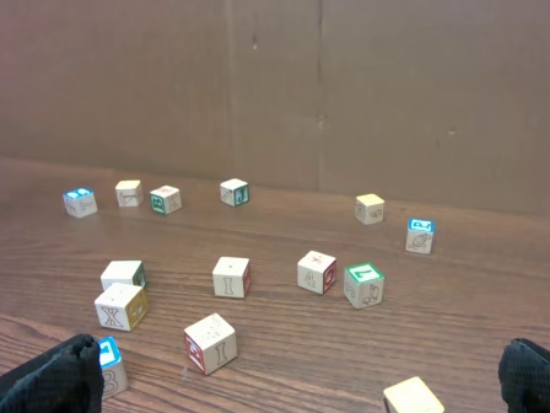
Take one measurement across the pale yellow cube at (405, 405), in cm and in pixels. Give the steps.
True span ≈ 3.8 cm
Endpoints: (383, 405), (442, 405)
Span in the image = 442 − 383 = 59 px
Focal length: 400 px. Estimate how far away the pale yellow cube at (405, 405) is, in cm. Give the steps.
Distance from the camera = focal length × true span ÷ span in the image = 400 × 3.8 ÷ 59 = 25.8 cm
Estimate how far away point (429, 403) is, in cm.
25.8
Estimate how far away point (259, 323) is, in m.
0.368
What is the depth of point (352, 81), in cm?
56.2
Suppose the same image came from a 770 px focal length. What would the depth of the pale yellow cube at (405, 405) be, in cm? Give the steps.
Distance from the camera = focal length × true span ÷ span in the image = 770 × 3.8 ÷ 59 = 49.6 cm
